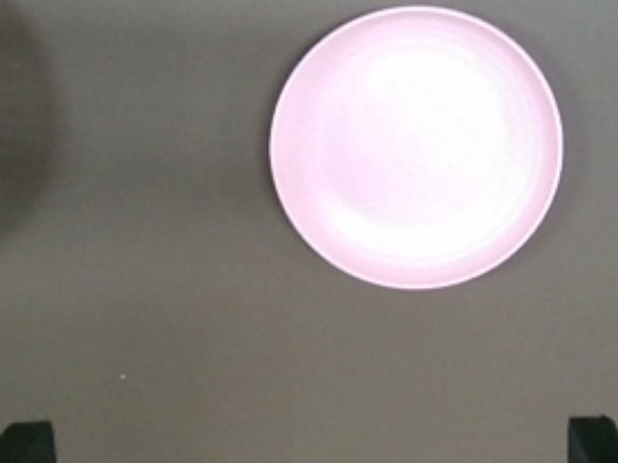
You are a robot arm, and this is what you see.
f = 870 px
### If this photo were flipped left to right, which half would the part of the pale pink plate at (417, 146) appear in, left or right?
left

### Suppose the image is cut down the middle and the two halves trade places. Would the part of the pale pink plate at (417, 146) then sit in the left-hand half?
yes

